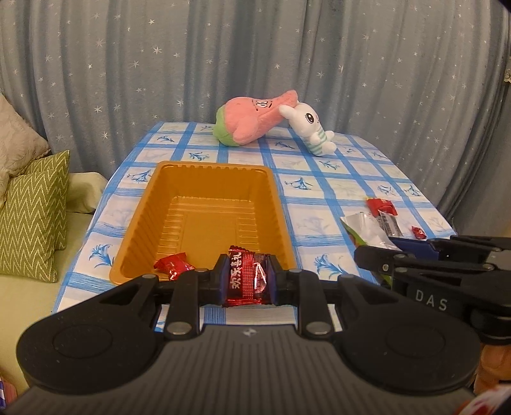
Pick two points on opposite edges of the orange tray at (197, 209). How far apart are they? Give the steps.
True size ≈ 21.5 cm
Edge pixels: (129, 224), (282, 209)
Size in the image = √((282 − 129)² + (224 − 209)²) = 154 px
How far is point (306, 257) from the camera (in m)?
0.360
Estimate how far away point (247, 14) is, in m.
0.641
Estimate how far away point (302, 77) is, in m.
0.740
